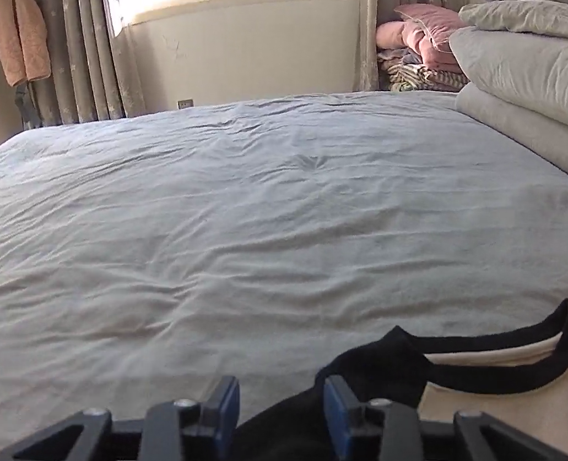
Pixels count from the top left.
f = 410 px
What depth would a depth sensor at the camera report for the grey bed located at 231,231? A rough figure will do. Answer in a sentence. The picture puts the grey bed located at 231,231 at a depth of 46 cm.
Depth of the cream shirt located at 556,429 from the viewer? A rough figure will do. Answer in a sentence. The distance between the lens and the cream shirt located at 556,429 is 19 cm.
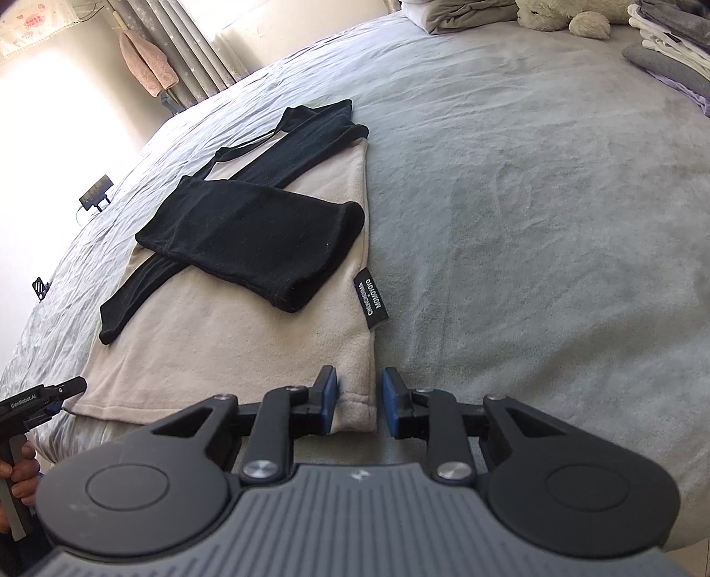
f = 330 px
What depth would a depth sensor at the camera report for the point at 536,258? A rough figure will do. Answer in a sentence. The picture puts the point at 536,258 at a depth of 16 cm.
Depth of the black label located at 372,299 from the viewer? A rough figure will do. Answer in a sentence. The distance between the lens and the black label located at 372,299 is 18 cm.
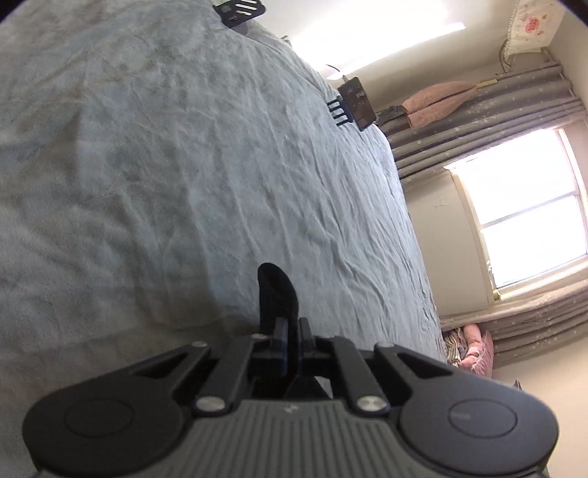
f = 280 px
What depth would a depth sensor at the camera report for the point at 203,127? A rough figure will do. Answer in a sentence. The picture puts the point at 203,127 at a depth of 24 cm.
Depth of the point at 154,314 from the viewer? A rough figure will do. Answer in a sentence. The distance between the lens and the point at 154,314 is 15 cm.
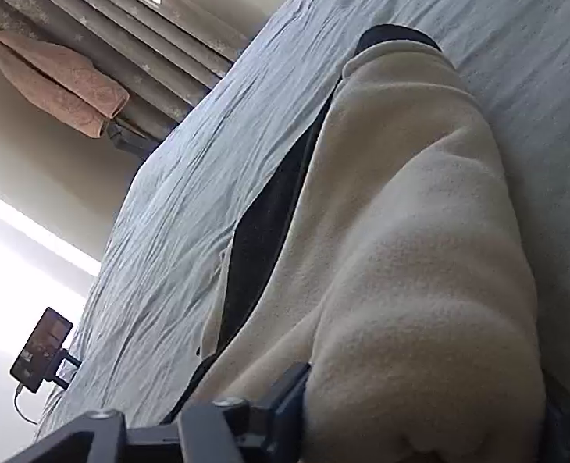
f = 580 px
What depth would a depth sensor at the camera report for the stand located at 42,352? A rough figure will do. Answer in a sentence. The picture puts the stand located at 42,352 at a depth of 106 cm.
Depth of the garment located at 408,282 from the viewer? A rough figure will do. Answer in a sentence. The distance between the lens and the garment located at 408,282 is 12 cm.
